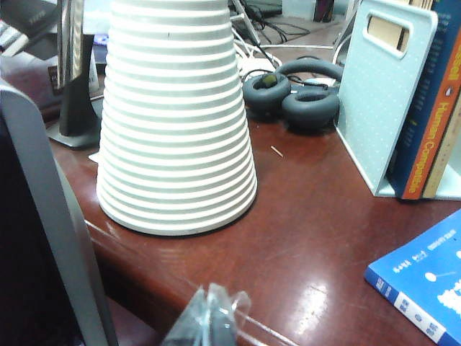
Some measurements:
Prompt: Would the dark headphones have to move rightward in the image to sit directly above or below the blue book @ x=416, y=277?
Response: yes

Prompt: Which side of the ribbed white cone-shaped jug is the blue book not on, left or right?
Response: left

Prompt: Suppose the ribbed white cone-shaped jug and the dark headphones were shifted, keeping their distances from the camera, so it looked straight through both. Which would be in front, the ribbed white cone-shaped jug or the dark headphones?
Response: the ribbed white cone-shaped jug

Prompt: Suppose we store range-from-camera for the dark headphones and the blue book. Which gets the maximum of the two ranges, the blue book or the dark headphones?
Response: the dark headphones

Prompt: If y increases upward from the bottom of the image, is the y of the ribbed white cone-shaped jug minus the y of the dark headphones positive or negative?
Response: negative

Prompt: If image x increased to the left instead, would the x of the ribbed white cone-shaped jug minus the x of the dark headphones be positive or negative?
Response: positive

